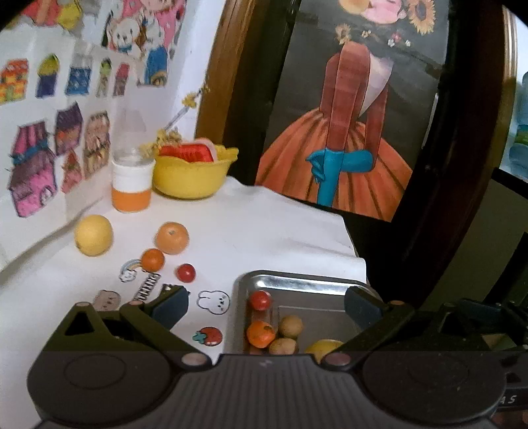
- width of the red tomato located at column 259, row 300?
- Around 2.7 centimetres.
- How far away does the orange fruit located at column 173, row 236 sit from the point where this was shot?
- Around 32.4 centimetres.
